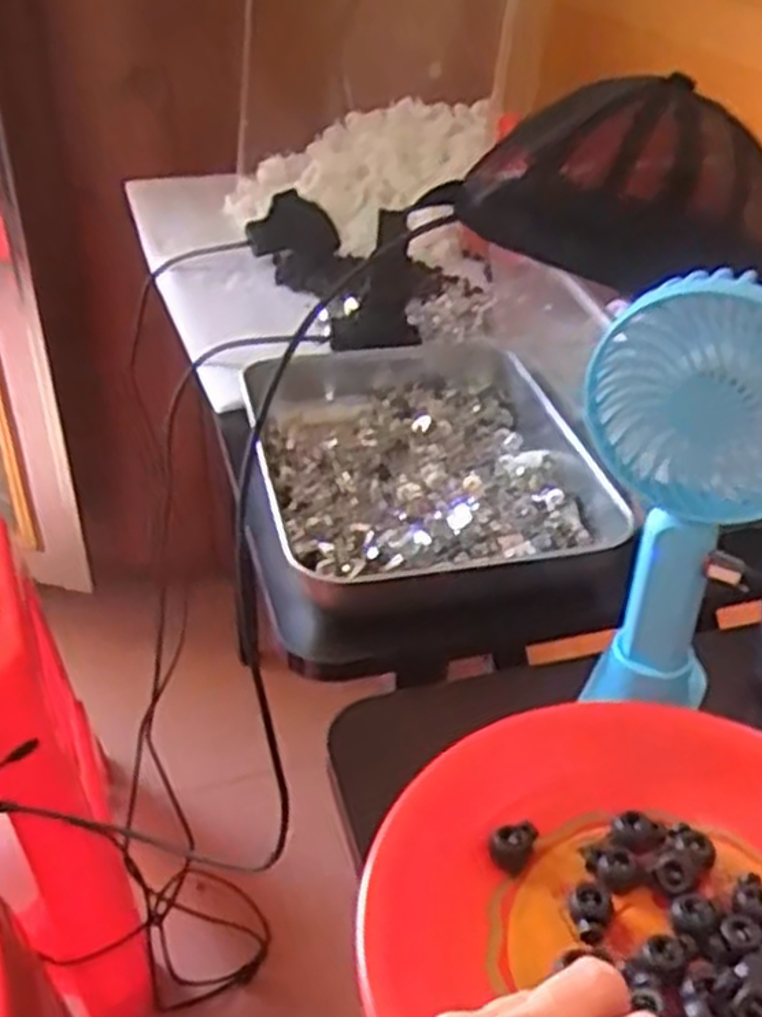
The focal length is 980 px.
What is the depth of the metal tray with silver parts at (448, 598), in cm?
61.9
